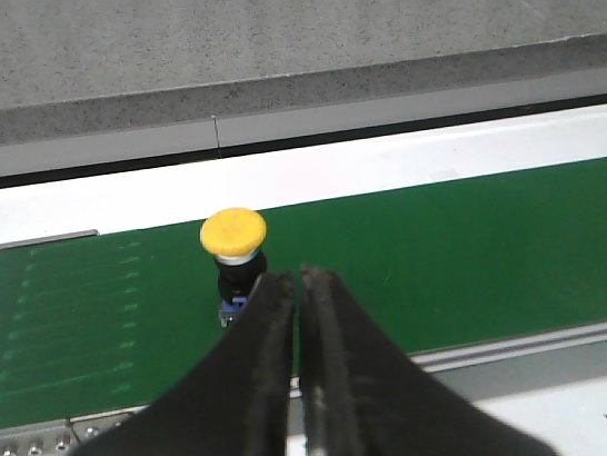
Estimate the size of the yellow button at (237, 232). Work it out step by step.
Physical size ≈ 3.8 cm
Endpoints: (200, 232), (266, 232)
Apparent size = 266 - 200 = 66 px
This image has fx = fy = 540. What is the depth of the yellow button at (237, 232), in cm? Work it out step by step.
Distance from the camera = focal length * physical size / apparent size = 540 * 3.8 / 66 = 31.1 cm
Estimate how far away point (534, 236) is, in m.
0.39
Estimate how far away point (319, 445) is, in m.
0.08
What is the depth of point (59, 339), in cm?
35.0
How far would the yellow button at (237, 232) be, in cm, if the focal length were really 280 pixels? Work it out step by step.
Distance from the camera = focal length * physical size / apparent size = 280 * 3.8 / 66 = 16.1 cm
